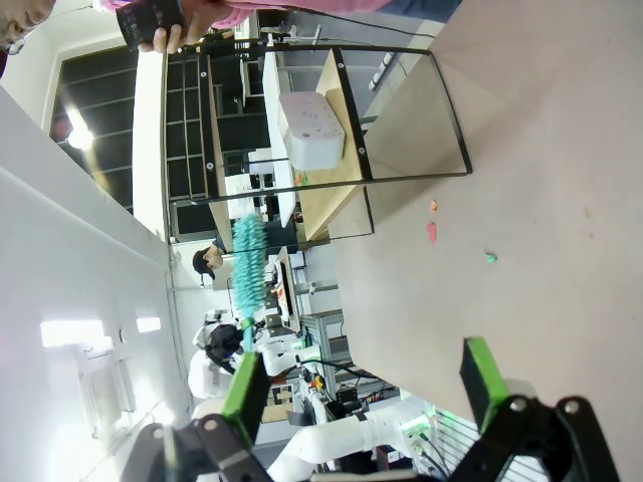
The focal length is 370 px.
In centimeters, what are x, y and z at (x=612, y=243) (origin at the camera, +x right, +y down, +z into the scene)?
(26.5, -0.8, 25.1)

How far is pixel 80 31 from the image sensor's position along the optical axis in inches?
153.05

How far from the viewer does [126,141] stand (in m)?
4.707

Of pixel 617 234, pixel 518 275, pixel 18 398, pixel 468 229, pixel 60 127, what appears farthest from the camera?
pixel 60 127

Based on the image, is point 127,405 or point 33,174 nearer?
point 33,174

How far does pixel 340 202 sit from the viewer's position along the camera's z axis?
519mm

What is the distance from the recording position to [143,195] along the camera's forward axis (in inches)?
189.33

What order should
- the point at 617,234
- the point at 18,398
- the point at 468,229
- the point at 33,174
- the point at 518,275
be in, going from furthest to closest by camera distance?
the point at 33,174, the point at 18,398, the point at 468,229, the point at 518,275, the point at 617,234

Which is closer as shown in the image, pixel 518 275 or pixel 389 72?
pixel 518 275

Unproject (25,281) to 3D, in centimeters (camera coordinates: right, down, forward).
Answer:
(-190.8, 19.4, 187.0)

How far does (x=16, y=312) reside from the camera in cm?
170.7

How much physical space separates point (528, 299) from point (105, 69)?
6.253 metres

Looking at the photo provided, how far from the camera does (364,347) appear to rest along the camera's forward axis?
1032mm

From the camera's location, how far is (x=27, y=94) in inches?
128.93

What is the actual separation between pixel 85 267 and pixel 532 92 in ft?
10.957

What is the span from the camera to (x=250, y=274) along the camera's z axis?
3.078 feet

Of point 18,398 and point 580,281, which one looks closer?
point 580,281

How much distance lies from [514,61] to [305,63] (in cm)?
237.2

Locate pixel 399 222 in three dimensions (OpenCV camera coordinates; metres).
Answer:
(0.164, -0.058, 0.704)

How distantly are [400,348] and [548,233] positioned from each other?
495mm

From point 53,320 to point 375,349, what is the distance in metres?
2.389

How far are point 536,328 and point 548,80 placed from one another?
0.899ft

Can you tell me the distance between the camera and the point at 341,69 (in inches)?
17.24
